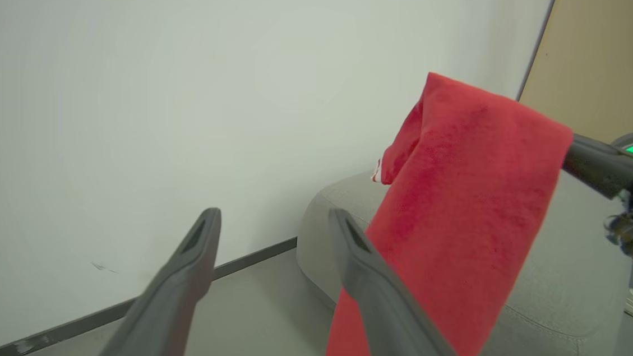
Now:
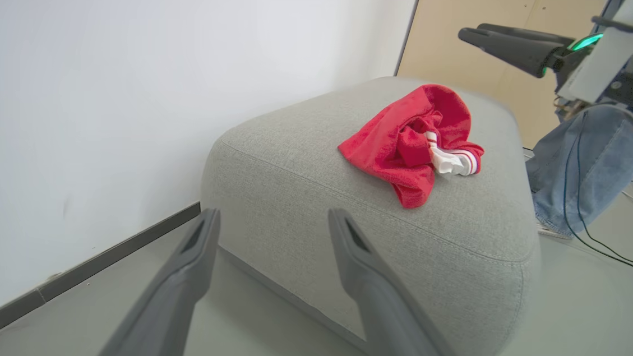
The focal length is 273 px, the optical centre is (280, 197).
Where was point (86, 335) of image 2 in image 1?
[204, 323]
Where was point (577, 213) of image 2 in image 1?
out of view
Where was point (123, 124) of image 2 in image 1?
[254, 175]
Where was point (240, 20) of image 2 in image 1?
[349, 98]
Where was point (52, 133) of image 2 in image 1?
[212, 178]
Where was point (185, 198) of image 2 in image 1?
[285, 233]
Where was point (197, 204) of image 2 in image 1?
[295, 238]
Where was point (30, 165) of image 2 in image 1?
[196, 197]
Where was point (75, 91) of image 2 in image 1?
[230, 152]
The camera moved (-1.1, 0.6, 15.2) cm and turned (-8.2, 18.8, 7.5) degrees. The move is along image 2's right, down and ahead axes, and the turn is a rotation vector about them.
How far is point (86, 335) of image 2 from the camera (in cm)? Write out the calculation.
Match in image 1: (204, 323)
Lens distortion: too large to triangulate
Depth ≈ 52.8 cm
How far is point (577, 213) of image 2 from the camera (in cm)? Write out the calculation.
Match in image 1: out of view, so can't triangulate
Depth ≈ 81.8 cm
